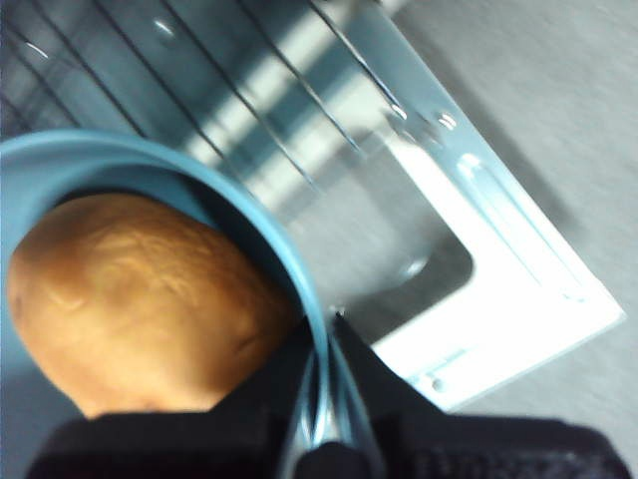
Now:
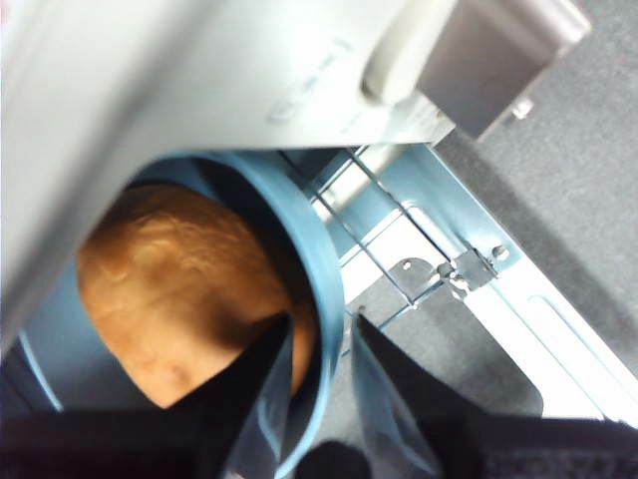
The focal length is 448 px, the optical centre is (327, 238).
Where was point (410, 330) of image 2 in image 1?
[359, 224]
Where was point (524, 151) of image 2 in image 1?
[474, 35]
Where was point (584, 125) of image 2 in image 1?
[530, 8]
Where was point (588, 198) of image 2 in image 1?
[531, 82]
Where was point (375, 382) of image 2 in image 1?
on the gripper
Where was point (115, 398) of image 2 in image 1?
hidden
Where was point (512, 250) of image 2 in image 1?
[458, 119]
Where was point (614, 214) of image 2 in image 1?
[554, 98]
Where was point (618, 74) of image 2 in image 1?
out of view
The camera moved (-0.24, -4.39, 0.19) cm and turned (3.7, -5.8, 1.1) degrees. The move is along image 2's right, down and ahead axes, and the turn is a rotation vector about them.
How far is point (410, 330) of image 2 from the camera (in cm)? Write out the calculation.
Same point in image 1: (359, 224)
Lens distortion: small
With the camera's turn undone = (359, 224) rotated by (-3.7, 5.8, -1.1) degrees = (405, 252)
Parallax in y = 252 − 330 = -78 px
Pixels from centre = 252 − 238 = 14 px
Depth = (focal length × move down − pixels from centre × move ahead) ÷ parallax = (448 × (-4.39) − 14 × 0.19) ÷ (-78) = (-1966.72 − 2.66) ÷ (-78) = -1969.38 ÷ (-78) = 25.2 cm
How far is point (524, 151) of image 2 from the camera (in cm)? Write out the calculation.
Same point in image 1: (474, 35)
Lens distortion: small
With the camera's turn undone = (474, 35) rotated by (-3.7, 5.8, -1.1) degrees = (518, 59)
Parallax in y = 59 − 151 = -92 px
Pixels from centre = 59 − 238 = -179 px
Depth = (focal length × move down − pixels from centre × move ahead) ÷ parallax = (448 × (-4.39) − (-179) × 0.19) ÷ (-92) = (-1966.72 − (-34.01)) ÷ (-92) = -1932.71 ÷ (-92) = 21.0 cm
